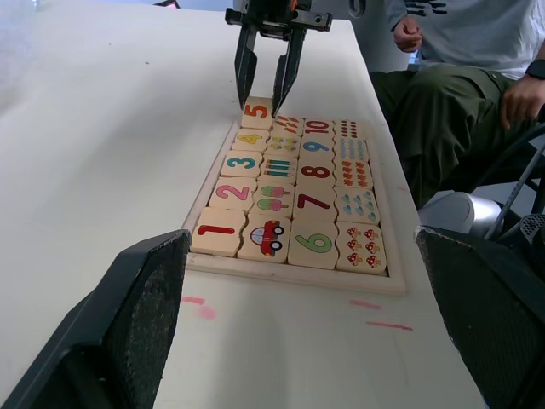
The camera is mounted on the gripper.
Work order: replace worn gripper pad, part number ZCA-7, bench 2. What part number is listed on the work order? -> ZCA-7
what depth is pixel (x=75, y=242) at
In inches, please. -> about 7.5 inches
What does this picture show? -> It shows a wooden counting puzzle on a white table, with robot grippers near it and a person sitting to the side.
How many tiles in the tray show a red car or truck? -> There is one tile with a red vehicle on it.
What's the distance to the seated person at pixel (x=460, y=85) from the camera position? In inches, please. -> about 32.2 inches
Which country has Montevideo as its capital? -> Montevideo is the capital of Uruguay.
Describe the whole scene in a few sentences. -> A wooden tray of number and picture tiles sits on a white table, with a dark robotic gripper reaching down at its far end. Two black gripper fingers show at the bottom corners of the view. On the right, someone in a grey top and dark green trousers sits beside the table.
